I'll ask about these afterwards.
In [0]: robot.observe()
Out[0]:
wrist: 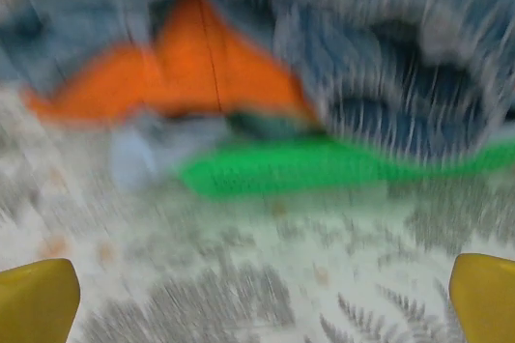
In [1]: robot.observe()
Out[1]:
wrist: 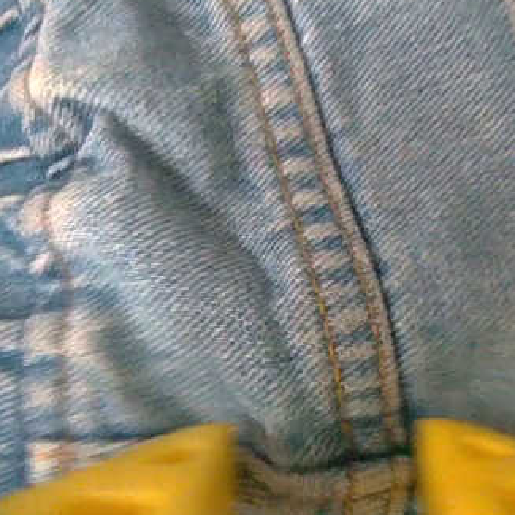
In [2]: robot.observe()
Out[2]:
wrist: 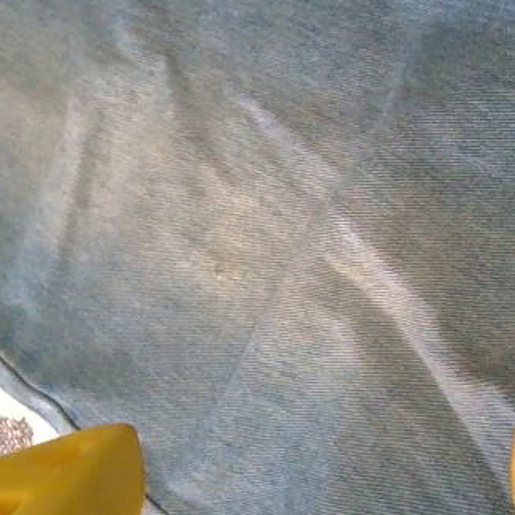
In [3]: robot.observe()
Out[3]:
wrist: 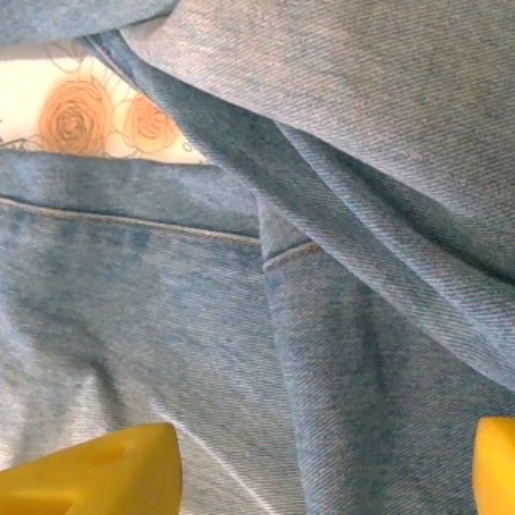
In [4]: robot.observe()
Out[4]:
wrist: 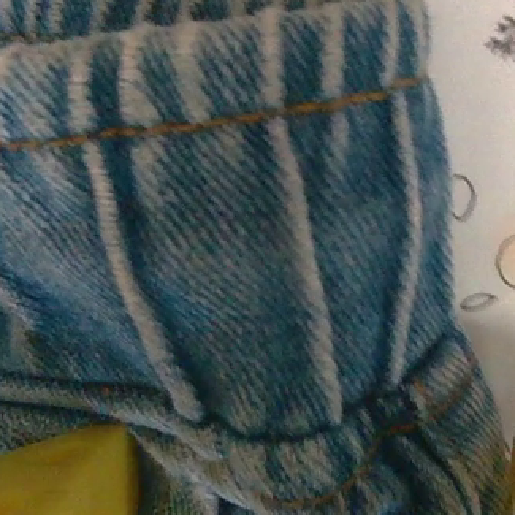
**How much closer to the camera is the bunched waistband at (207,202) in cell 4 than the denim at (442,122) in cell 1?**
2.3 cm

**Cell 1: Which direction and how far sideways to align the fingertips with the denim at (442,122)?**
Right: 1.8 cm

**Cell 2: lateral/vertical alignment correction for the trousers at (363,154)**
Right: 1.5 cm / up: 0.0 cm

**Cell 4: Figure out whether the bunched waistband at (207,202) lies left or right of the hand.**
Left

